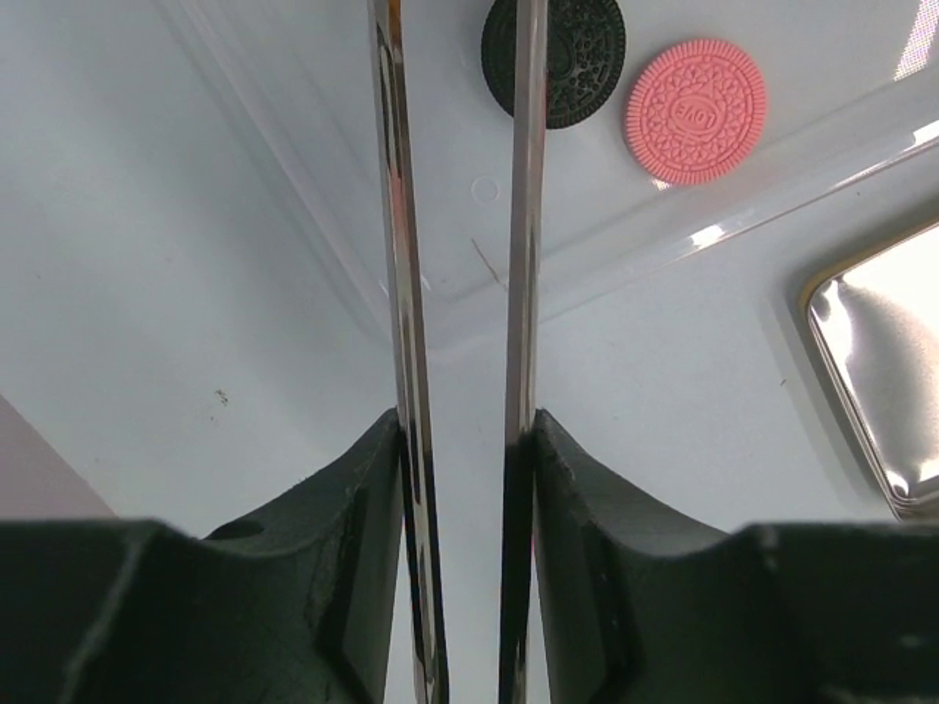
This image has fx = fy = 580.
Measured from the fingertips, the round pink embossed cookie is 5.0 inches away.
